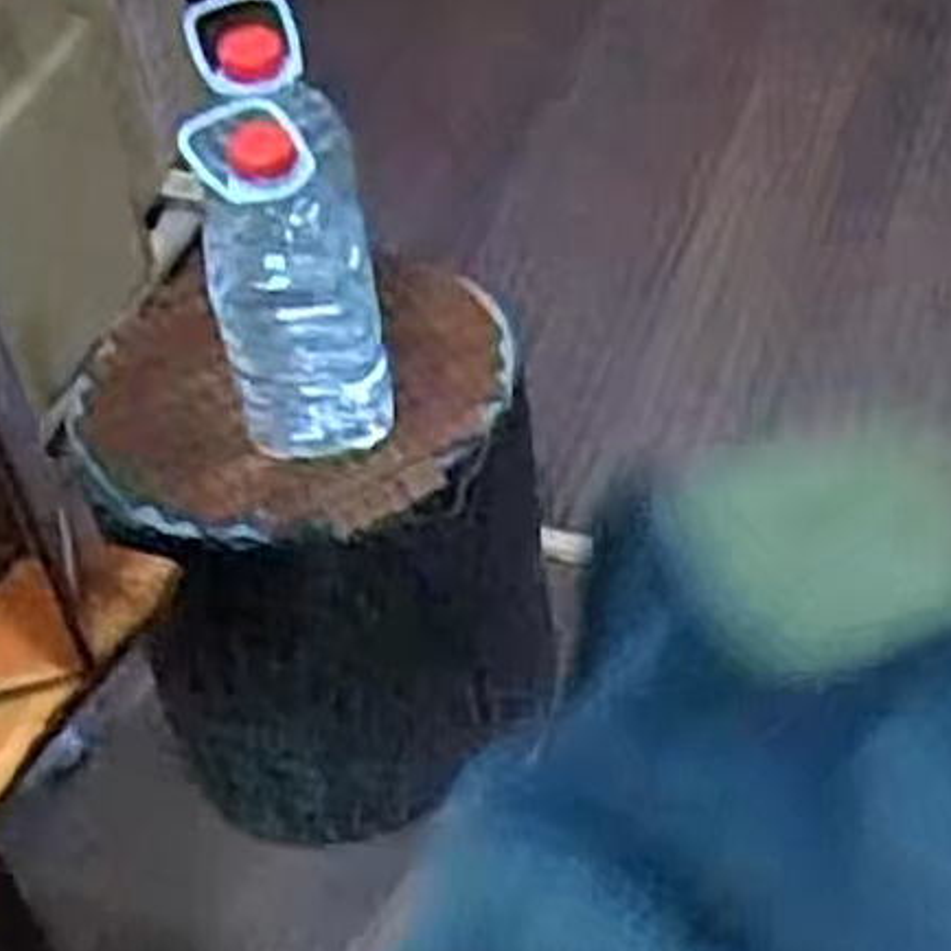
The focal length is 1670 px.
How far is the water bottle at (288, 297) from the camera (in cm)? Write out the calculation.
Endpoints: (257, 96), (323, 461)
True size ≈ 28.9 cm
Apparent size = √((323 - 257)² + (461 - 96)²) = 371 px
Depth = focal length · true size / apparent size = 1670 · 28.9 / 371 = 130.1 cm
